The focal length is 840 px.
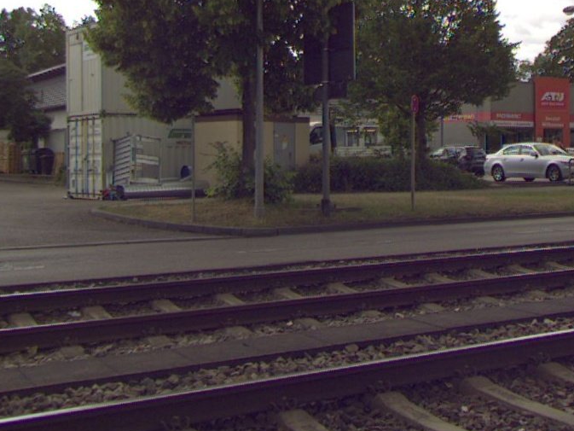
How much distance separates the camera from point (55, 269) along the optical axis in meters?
10.6

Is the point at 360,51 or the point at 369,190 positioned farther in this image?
the point at 360,51

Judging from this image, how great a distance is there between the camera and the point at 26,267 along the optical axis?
1092 centimetres

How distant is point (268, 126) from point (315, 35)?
808 centimetres

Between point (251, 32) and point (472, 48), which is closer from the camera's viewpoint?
point (251, 32)

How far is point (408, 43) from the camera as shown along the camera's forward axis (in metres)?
26.3

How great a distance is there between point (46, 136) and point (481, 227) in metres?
35.8

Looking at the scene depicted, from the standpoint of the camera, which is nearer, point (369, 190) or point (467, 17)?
point (369, 190)

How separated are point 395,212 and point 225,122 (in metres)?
8.31

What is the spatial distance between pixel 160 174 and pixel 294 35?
856 centimetres

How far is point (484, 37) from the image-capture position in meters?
27.6

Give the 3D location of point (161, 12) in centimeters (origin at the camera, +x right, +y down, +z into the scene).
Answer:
(-262, -407, 1718)

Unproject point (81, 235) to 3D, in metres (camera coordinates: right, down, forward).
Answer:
(-3.88, 0.34, 15.94)

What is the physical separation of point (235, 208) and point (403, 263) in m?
9.15

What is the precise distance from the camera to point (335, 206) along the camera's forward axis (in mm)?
19018

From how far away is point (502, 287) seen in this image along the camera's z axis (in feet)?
27.4

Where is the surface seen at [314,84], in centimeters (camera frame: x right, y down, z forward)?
(65, -295, 1952)

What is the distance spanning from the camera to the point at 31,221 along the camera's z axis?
1747cm

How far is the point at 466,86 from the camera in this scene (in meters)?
26.5

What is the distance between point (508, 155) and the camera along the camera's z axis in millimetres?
32259

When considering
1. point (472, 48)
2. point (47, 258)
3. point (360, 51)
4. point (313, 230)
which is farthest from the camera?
point (360, 51)

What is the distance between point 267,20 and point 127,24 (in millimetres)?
3080

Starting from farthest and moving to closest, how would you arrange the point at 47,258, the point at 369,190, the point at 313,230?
1. the point at 369,190
2. the point at 313,230
3. the point at 47,258
